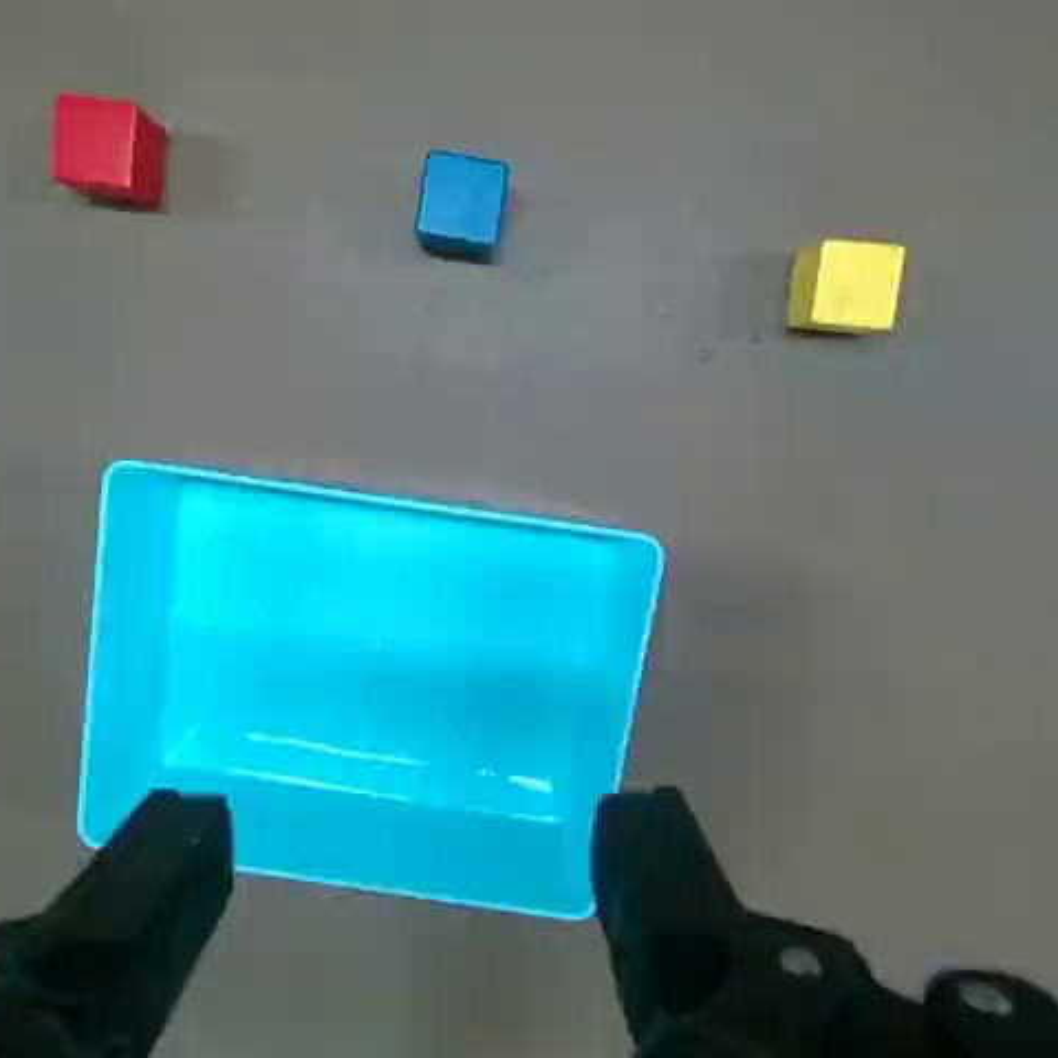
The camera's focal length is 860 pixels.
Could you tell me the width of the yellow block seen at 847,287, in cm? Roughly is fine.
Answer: 6 centimeters
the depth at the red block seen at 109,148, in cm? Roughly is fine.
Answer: 50 centimeters
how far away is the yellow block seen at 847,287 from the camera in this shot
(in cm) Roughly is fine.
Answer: 50 centimeters
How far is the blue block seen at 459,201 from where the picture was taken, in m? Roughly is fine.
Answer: 0.50 meters
